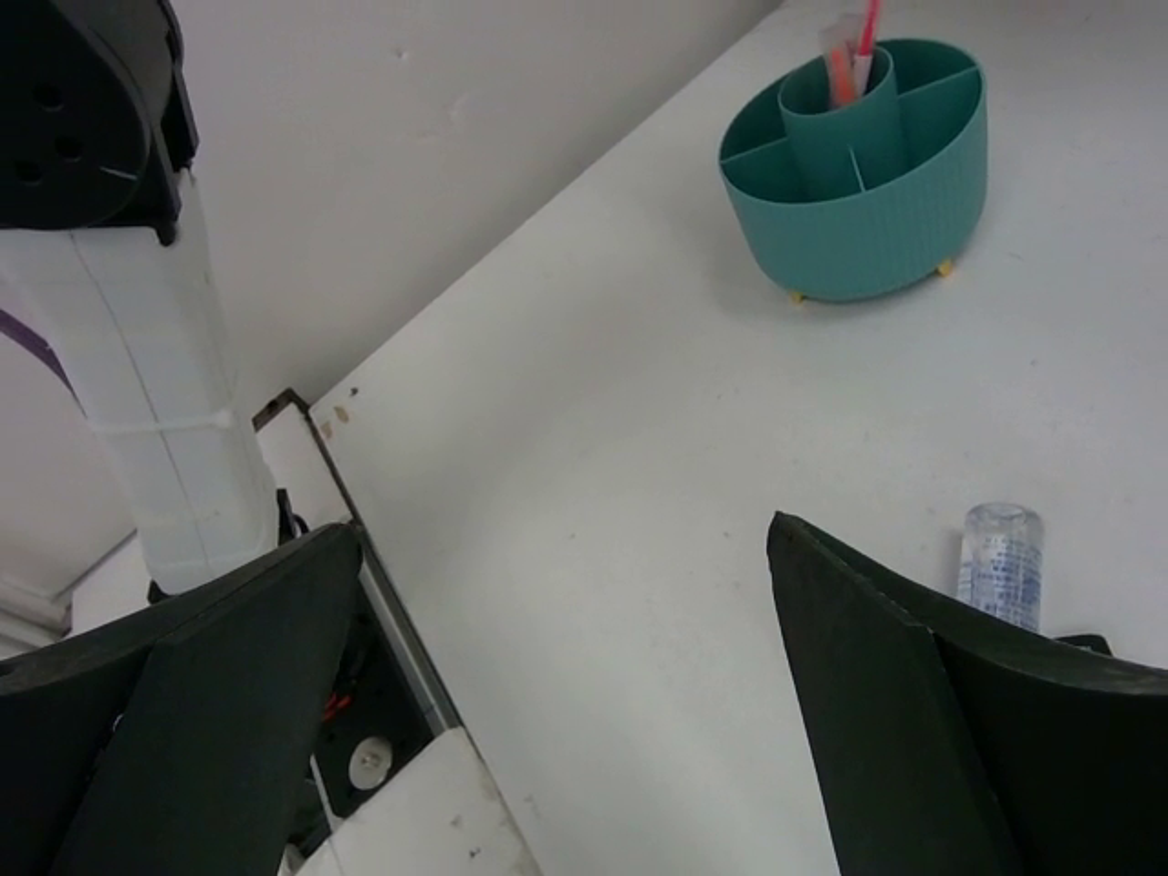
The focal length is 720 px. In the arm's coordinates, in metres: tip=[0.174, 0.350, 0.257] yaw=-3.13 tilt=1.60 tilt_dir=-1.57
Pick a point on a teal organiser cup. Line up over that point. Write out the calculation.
Teal organiser cup: at (858, 199)
Going straight down, the gripper lands at: (813, 813)
Error right in the image ~ 0.102 m
Error up in the image ~ 0.258 m
Image right, in the arm's axes = (cos(yaw), sin(yaw)) = (cos(-3.13), sin(-3.13)) = (-1.000, -0.012)
Image up, in the arm's axes = (-sin(yaw), cos(yaw)) = (0.012, -1.000)
Move = error right * image right + error up * image up = 0.102 * (-1.000, -0.012) + 0.258 * (0.012, -1.000) = (-0.099, -0.259) m
New position = tip + move = (0.174, 0.350) + (-0.099, -0.259) = (0.075, 0.091) m
Length of the move = sqrt((-0.099)**2 + (-0.259)**2) = 0.277 m
Already lined up (within 0.02 m)? 0.277 >= 0.02, so no
